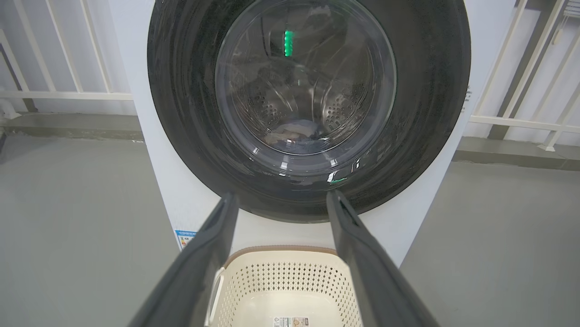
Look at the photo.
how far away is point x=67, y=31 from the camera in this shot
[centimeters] 87.5 centimeters
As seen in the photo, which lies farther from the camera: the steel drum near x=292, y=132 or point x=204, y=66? The steel drum near x=292, y=132
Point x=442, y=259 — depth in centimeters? 61.4 centimeters
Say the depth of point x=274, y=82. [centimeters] 37.8 centimeters
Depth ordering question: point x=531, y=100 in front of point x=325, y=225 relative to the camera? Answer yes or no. No
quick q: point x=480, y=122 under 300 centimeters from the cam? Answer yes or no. Yes
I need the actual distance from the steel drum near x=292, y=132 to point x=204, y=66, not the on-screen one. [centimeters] 18.5 centimeters
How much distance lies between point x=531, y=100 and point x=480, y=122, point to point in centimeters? 30.1 centimeters
